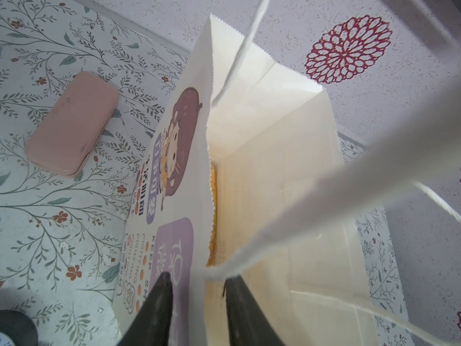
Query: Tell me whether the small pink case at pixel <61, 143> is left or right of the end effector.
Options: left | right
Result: left
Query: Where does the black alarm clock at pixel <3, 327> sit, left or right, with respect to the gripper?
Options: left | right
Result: left
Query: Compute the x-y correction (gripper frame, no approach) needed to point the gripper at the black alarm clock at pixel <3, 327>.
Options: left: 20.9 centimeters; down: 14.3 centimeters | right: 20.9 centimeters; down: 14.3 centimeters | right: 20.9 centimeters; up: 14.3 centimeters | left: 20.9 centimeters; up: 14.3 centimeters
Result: left: 20.9 centimeters; down: 14.3 centimeters
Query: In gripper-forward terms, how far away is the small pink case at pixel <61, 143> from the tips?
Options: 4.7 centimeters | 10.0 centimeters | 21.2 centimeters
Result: 21.2 centimeters
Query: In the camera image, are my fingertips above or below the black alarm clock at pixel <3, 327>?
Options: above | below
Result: above
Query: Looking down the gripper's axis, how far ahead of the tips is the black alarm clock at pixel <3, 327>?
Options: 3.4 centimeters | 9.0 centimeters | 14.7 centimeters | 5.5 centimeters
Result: 5.5 centimeters
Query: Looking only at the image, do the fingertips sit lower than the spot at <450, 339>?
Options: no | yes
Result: no
